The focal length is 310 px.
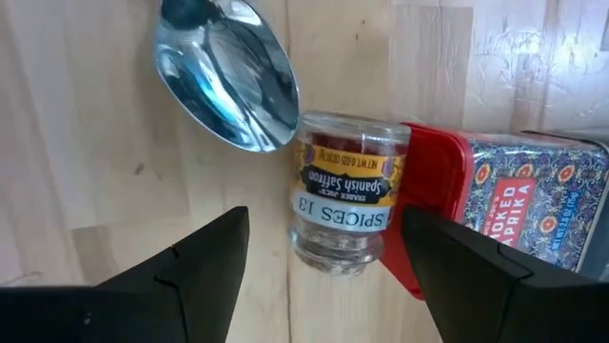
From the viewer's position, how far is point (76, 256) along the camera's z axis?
120 mm

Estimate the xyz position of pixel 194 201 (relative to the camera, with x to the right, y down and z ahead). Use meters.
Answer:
(-0.044, 0.013, 0.127)

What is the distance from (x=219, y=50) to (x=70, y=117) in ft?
0.19

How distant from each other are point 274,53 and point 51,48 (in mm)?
73

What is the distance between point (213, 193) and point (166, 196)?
0.059ft

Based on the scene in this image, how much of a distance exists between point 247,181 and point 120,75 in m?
0.06

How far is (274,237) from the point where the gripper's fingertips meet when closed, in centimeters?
4.2

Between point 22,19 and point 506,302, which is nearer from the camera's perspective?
point 506,302

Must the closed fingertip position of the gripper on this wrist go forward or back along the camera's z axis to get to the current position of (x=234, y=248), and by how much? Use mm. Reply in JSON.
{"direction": "back", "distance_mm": 21}

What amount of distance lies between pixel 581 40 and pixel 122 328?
226 mm

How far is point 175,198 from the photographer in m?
0.12

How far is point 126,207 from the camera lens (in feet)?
0.40

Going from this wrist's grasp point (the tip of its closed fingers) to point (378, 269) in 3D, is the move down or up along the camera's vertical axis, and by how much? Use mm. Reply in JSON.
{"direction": "down", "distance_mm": 34}

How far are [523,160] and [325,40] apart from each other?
8.6cm

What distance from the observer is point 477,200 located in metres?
0.11

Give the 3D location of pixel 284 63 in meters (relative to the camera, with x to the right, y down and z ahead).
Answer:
(-0.006, -0.036, 0.108)

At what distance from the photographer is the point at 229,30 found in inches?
3.98

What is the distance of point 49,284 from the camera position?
0.12 meters

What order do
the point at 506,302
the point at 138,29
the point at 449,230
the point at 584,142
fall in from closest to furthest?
the point at 506,302 < the point at 449,230 < the point at 138,29 < the point at 584,142

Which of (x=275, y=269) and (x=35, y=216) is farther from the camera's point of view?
(x=275, y=269)

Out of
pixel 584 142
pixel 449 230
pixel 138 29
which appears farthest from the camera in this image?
pixel 584 142

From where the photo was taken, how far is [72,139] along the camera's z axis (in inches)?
4.30

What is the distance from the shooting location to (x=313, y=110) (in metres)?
0.13

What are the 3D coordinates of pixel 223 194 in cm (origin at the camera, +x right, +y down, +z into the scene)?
(-3.3, 1.1, 13.0)

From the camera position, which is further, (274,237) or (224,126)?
(274,237)

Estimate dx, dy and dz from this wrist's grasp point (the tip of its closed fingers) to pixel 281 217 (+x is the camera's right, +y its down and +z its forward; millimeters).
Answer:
(-20, 3, 31)

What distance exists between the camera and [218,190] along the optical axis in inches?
5.08
